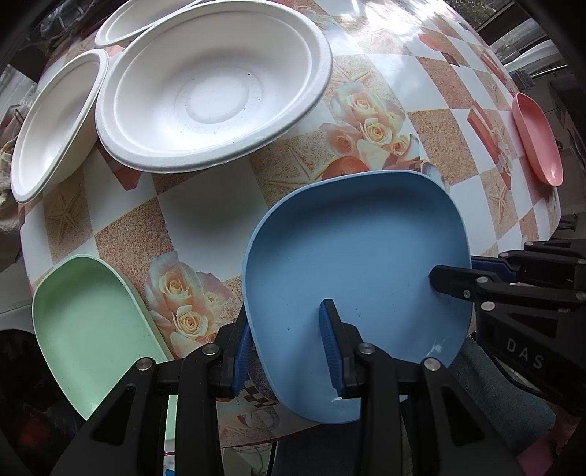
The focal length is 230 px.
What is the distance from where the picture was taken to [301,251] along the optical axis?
4.47 inches

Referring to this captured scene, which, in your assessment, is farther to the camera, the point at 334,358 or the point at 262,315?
the point at 262,315

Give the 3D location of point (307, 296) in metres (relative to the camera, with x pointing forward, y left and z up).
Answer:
(0.114, -0.009, -0.024)

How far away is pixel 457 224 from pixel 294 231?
0.334ft

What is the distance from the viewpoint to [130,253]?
4.69 inches

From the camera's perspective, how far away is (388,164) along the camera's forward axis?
0.13 metres

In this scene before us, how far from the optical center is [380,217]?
0.12 meters

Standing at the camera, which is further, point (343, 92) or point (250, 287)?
point (343, 92)

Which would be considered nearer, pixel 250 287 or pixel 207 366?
pixel 207 366

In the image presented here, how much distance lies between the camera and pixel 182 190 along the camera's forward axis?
0.12m

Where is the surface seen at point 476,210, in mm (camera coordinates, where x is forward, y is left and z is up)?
(143, -159, 34)

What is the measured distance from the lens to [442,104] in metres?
0.14

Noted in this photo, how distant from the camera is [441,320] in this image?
0.12 m

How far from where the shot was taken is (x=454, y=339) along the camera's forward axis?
0.11m

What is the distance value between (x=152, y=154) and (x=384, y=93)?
0.16 metres

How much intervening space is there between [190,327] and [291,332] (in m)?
0.06

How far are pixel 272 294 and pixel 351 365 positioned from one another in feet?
0.18
